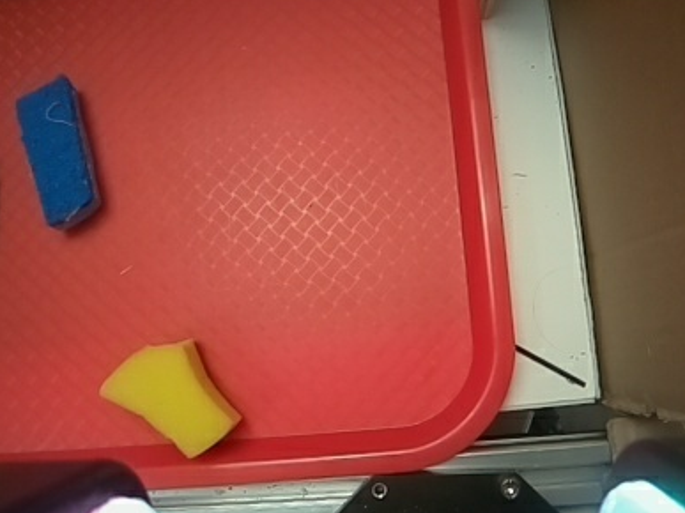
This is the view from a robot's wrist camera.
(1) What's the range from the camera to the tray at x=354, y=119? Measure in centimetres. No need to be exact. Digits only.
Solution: 30
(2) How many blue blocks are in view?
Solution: There is one blue block.
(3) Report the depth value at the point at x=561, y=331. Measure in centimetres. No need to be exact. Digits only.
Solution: 28
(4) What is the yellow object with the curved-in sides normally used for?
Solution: It looks like a sponge, which is normally used for washing dishes and wiping surfaces.
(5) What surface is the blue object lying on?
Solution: A red textured plastic tray
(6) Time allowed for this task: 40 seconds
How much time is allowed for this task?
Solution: 40 seconds
